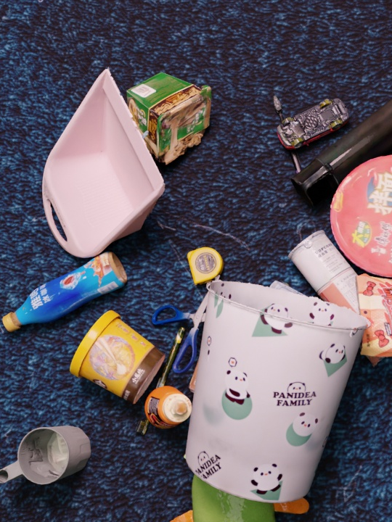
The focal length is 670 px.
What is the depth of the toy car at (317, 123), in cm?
110.4
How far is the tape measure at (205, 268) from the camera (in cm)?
110.3
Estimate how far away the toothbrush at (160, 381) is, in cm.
108.8
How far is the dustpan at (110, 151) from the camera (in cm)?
107.5
